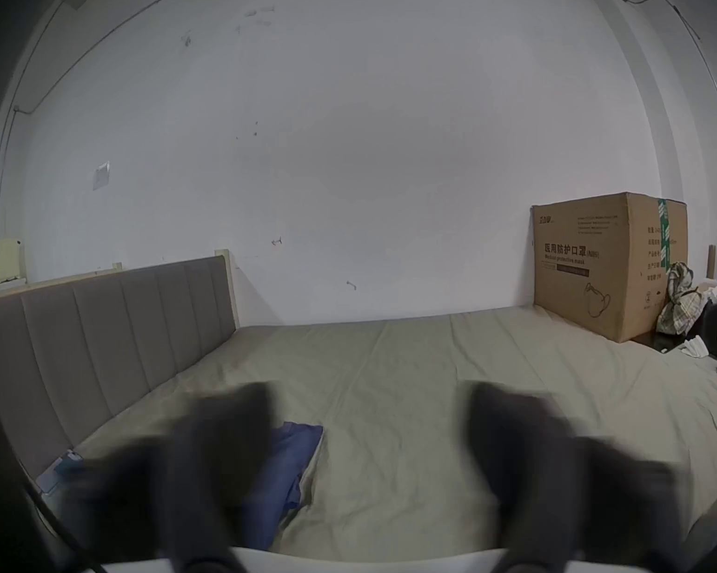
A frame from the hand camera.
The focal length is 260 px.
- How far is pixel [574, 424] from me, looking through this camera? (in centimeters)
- Pixel [574, 424] sits about 35.2 centimeters away.
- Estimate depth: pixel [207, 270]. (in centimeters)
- Depth: 99.3 centimeters.
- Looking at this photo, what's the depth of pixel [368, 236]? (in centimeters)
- That's 115.3 centimeters.
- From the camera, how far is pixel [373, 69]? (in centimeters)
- Close to 99.4 centimeters.
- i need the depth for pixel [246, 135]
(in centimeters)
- It's 107.9 centimeters away.
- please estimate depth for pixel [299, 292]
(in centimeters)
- It's about 121.3 centimeters away.
